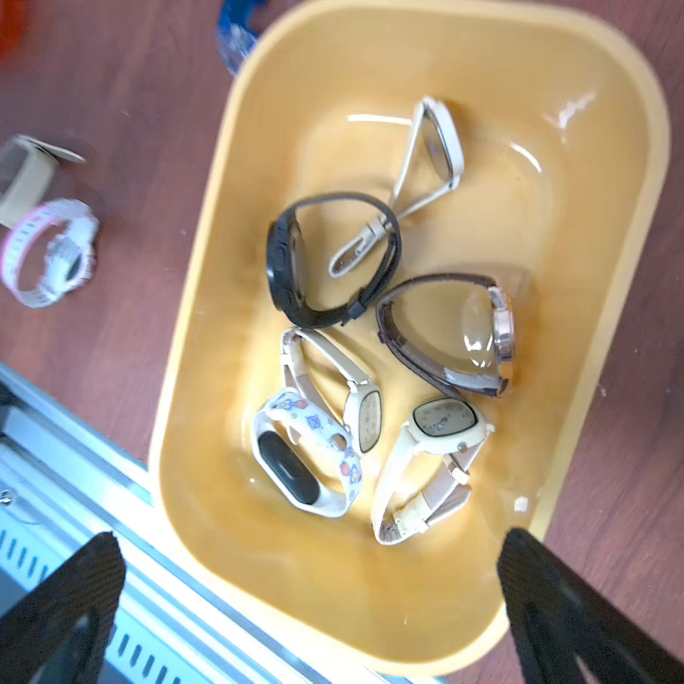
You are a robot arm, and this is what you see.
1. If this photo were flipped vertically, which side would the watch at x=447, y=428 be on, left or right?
Right
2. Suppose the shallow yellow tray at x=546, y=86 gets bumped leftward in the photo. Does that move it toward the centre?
Yes
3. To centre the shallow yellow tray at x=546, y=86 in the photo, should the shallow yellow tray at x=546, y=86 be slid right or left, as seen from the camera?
Left
